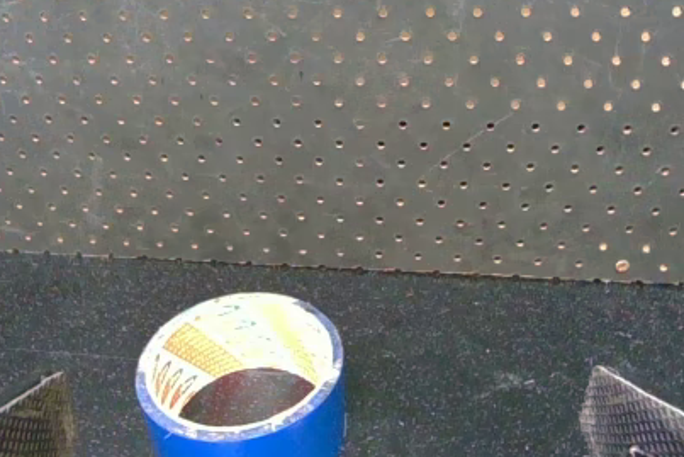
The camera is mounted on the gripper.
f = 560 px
The Euclidean distance from the gripper fingertips to the pegboard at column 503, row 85 is 26 centimetres.
To grasp the tape roll, the jaws have to slide left.
Along where the gripper points, the separation between its tips and the tape roll is 15 centimetres.
